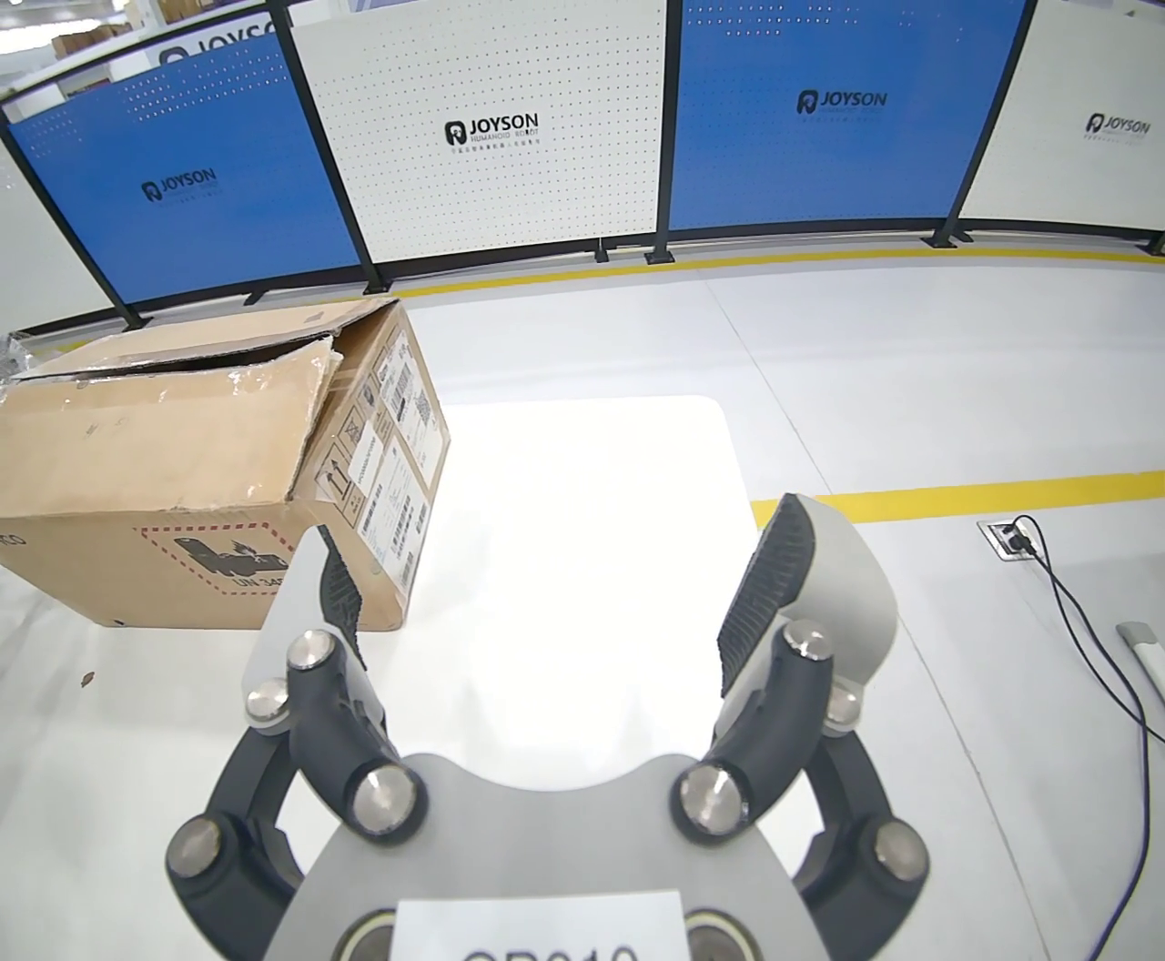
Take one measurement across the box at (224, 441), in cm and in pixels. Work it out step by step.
Real span ≈ 26.8 cm
Opposite edges: (224, 318), (224, 627)
Span in the image = 627 - 318 = 309 px
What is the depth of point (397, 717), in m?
0.32
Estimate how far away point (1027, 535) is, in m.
1.04
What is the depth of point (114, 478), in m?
0.27
